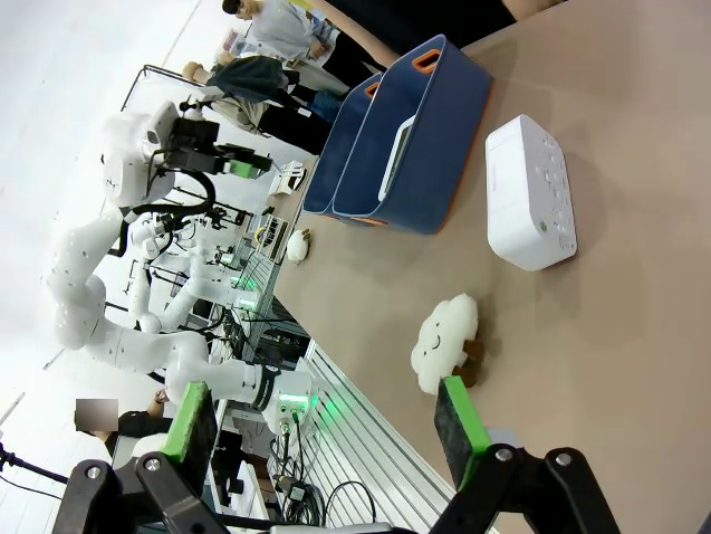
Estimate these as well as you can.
1. Estimate the camera's range to the white block at (x=531, y=192). Reply in plain English.
In this image, the depth of the white block at (x=531, y=192) is roughly 29.9 centimetres.
2. Of the surface at (x=569, y=304) and the surface at (x=89, y=117), which one is farther from the camera? Reply in plain English.
For the surface at (x=89, y=117) versus the surface at (x=569, y=304), the deeper object is the surface at (x=89, y=117).
3. The surface at (x=513, y=269) vs the surface at (x=555, y=413): is the first one nearer the camera? Answer yes or no.
no
